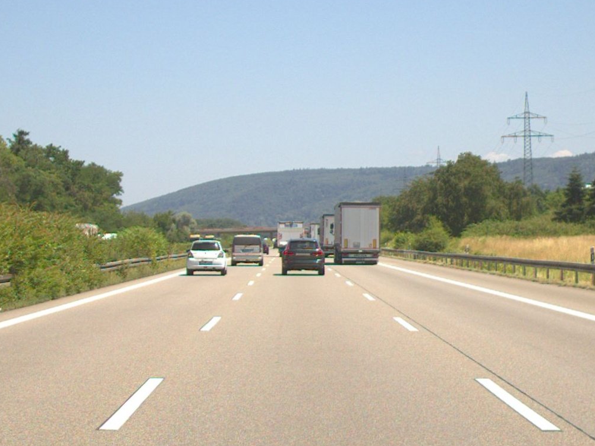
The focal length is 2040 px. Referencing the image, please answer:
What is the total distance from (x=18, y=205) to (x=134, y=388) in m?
30.2

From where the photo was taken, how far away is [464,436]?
15829 mm

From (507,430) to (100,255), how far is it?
42576 mm

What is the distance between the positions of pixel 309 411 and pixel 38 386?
379cm

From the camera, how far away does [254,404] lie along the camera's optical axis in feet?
61.4

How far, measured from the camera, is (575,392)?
2039 centimetres

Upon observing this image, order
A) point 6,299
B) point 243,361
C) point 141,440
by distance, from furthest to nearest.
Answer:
1. point 6,299
2. point 243,361
3. point 141,440

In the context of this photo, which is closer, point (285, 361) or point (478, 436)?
point (478, 436)

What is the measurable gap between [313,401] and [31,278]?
1142 inches

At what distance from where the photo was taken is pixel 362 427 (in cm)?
1651

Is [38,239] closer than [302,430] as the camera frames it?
No

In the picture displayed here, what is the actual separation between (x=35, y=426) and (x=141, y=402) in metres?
2.59

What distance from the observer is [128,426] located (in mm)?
16503

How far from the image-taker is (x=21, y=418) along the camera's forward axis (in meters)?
17.1

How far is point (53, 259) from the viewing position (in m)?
50.5

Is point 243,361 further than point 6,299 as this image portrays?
No

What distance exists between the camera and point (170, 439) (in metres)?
15.4

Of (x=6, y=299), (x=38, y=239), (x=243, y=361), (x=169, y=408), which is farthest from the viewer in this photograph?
(x=38, y=239)

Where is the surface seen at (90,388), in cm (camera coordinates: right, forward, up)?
(-208, 2049, -166)

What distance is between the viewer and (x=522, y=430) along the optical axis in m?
16.2

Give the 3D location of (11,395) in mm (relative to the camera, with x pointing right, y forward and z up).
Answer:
(-2740, 19514, -1644)

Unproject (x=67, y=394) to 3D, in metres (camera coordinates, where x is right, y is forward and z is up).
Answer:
(-2.22, 19.62, -1.64)

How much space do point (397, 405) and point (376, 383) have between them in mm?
2902
